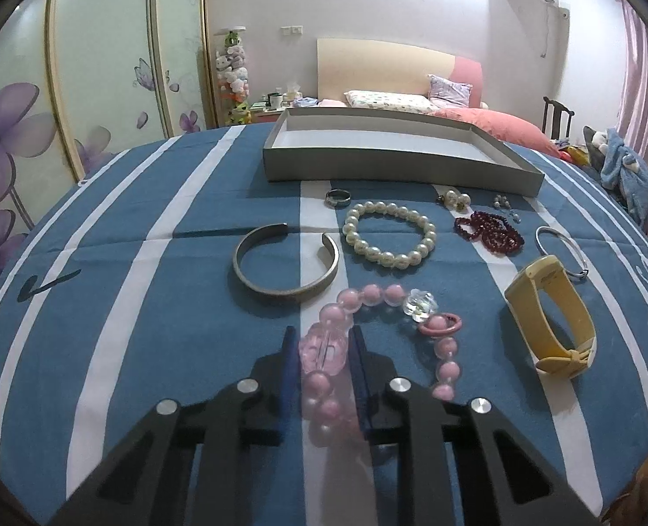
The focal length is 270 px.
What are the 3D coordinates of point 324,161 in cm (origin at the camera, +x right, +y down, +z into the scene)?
(0.0, -9.3, 23.4)

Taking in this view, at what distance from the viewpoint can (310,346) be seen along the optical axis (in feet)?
0.385

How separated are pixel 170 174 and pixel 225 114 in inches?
77.12

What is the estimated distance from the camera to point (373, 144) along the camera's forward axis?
33.1 centimetres

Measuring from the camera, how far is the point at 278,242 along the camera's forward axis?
0.601 feet

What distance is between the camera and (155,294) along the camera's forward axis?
147 mm

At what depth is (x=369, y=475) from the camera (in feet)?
0.265

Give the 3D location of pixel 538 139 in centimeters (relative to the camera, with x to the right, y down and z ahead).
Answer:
(112.7, -66.2, 96.4)

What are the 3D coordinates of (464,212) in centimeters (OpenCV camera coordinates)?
(12.7, -4.6, 21.7)

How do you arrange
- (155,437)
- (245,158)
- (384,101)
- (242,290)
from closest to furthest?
(155,437), (242,290), (245,158), (384,101)

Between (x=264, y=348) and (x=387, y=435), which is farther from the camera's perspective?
(x=264, y=348)

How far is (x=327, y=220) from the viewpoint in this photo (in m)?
0.201

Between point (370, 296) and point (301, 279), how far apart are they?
42 mm

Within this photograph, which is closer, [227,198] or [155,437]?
[155,437]

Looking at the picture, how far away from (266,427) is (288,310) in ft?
0.267

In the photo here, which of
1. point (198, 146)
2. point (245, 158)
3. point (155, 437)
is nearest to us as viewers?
point (155, 437)

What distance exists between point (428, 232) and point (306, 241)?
0.086 m

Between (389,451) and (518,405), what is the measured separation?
0.235 feet

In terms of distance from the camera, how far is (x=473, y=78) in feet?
5.532

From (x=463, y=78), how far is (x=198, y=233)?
8.387 feet

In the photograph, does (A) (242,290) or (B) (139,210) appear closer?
(A) (242,290)

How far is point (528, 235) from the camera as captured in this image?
0.196 metres

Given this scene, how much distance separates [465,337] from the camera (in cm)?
12.7
